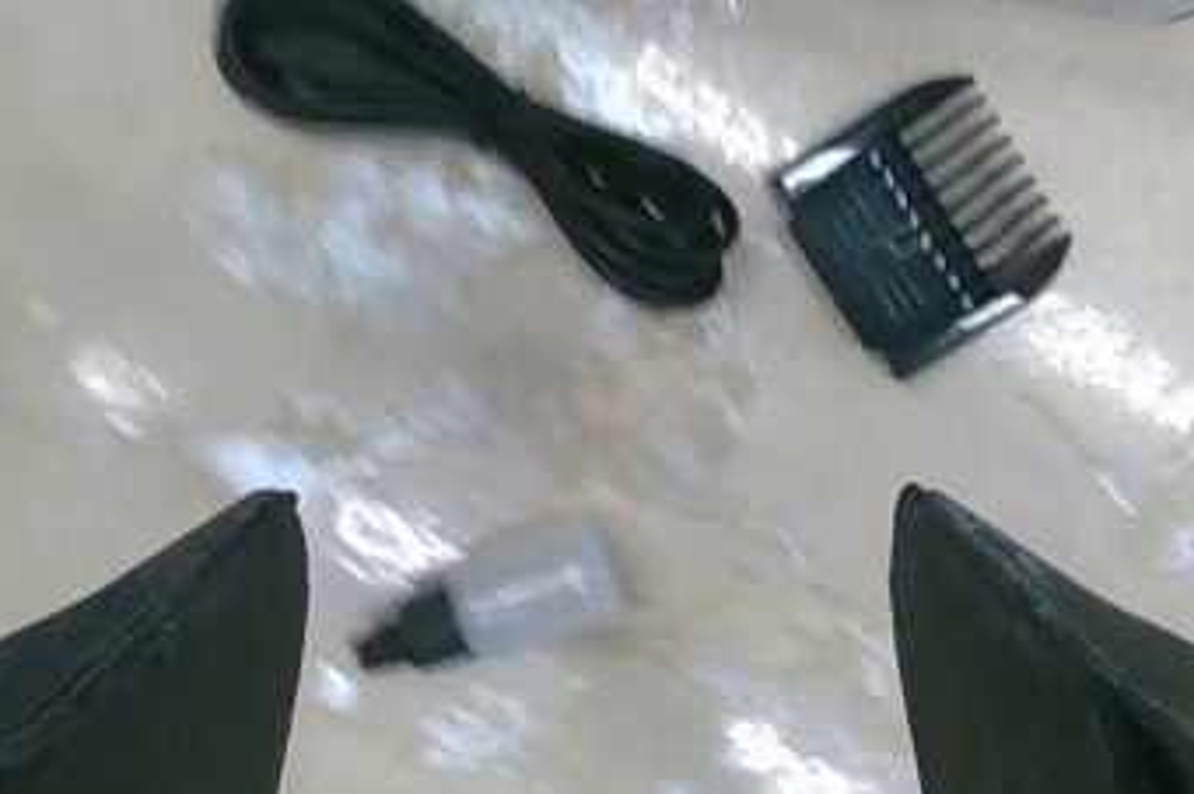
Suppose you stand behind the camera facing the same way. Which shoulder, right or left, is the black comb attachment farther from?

left

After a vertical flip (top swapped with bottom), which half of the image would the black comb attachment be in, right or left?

right

